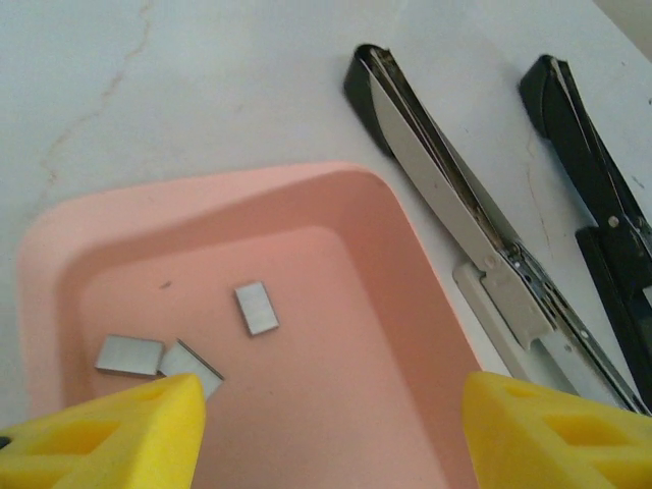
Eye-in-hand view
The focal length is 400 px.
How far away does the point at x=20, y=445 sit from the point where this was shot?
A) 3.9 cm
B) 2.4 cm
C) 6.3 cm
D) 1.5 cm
C)
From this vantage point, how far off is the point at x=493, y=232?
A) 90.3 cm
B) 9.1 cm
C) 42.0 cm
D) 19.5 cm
D)
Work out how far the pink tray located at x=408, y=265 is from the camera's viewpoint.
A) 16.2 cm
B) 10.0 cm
A)
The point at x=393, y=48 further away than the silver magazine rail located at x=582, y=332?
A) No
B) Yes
B)
